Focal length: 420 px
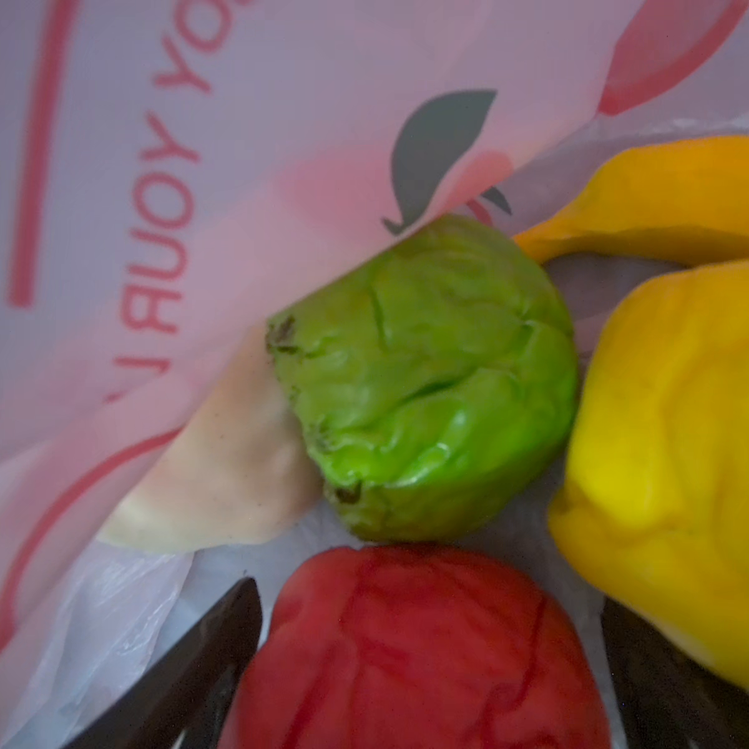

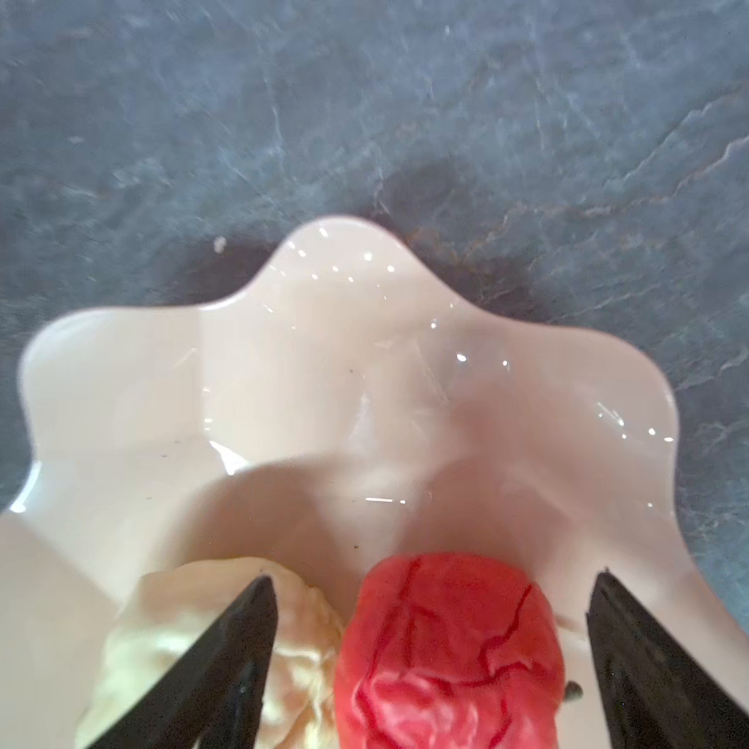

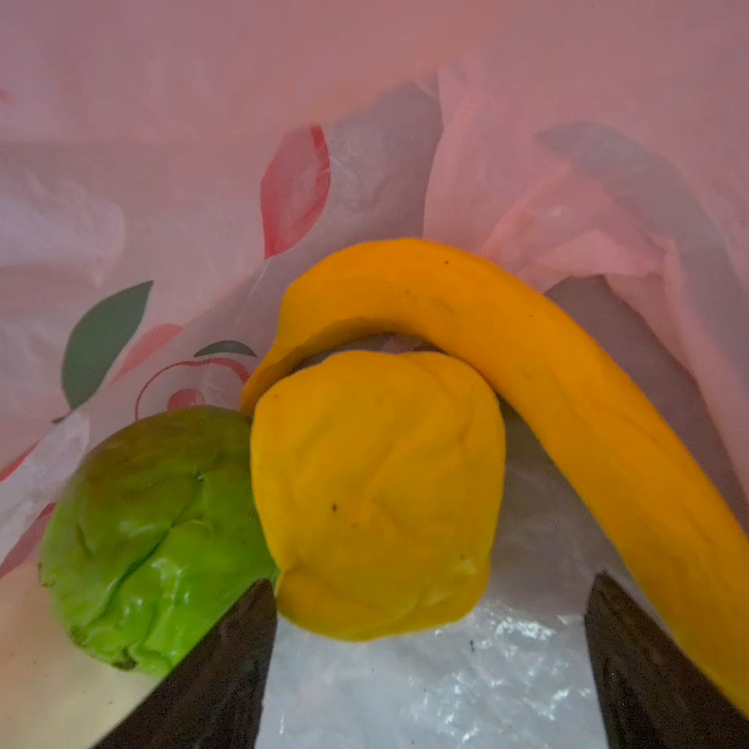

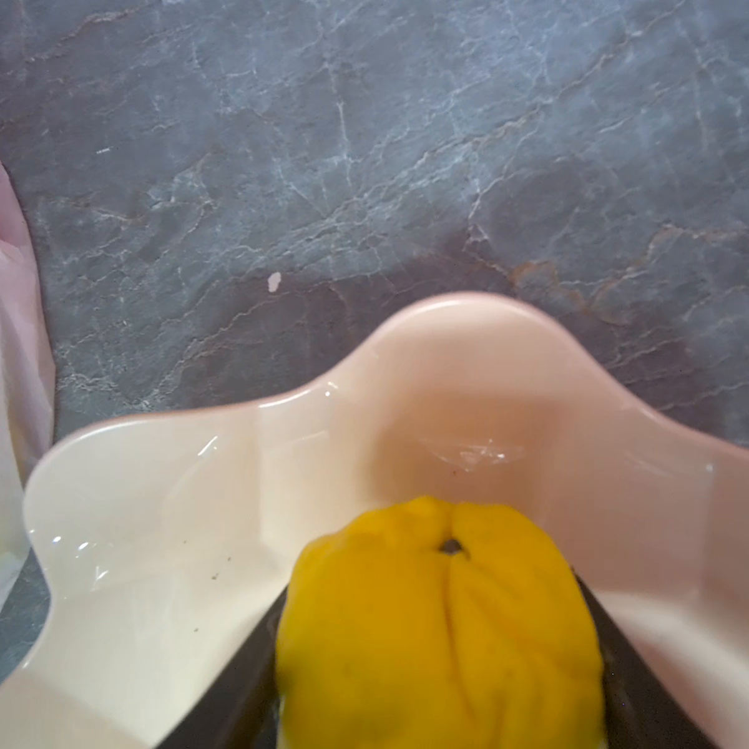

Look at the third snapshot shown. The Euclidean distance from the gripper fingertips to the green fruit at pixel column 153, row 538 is 72 mm.
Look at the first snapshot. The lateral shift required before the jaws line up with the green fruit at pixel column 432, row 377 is 2 mm to the right.
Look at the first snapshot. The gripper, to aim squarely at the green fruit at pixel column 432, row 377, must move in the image up.
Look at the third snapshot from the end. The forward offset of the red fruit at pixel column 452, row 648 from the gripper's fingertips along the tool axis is 8 mm.
